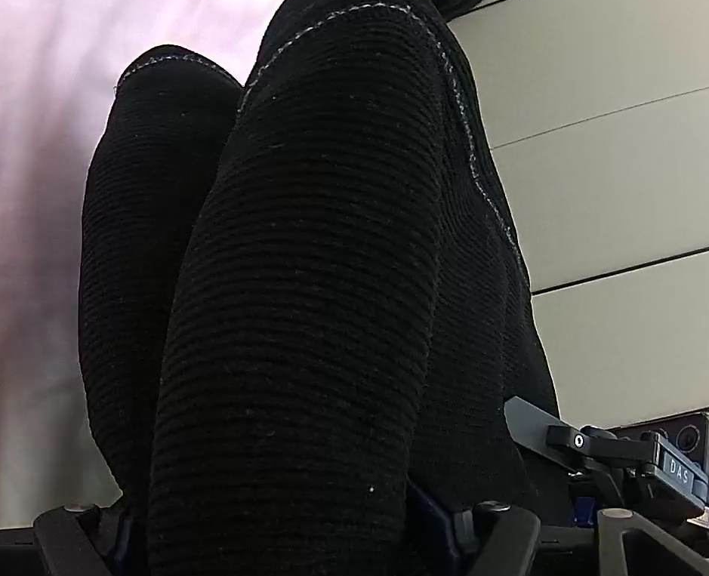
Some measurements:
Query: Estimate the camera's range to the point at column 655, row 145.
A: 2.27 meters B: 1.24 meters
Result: B
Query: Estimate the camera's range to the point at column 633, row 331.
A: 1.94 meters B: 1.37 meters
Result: B
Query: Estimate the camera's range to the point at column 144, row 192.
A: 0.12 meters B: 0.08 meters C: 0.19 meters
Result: A
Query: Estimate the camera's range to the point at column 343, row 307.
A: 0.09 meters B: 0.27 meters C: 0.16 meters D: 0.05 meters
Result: A
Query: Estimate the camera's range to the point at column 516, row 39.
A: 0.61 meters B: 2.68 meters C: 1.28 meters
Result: C
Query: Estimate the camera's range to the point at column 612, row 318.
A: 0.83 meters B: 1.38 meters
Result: B
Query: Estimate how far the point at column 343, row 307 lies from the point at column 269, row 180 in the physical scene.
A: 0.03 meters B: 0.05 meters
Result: A
